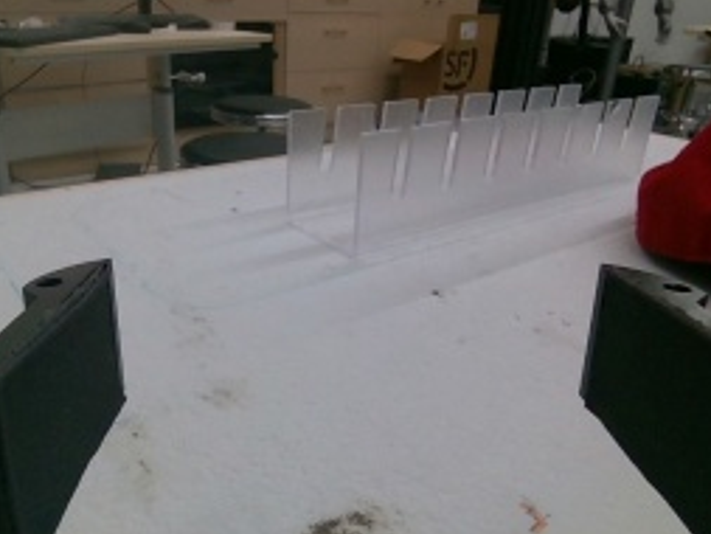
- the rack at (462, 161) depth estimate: 0.366 m.
